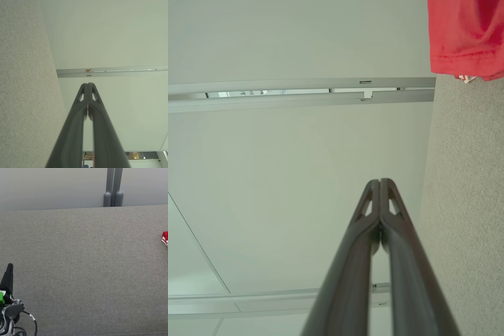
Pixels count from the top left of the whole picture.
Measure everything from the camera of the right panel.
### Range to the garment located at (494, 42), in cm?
13.2

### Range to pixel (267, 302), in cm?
143.0

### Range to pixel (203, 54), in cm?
71.7

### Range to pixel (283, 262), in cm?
119.7

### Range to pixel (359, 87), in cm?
71.9

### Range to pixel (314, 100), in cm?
75.0

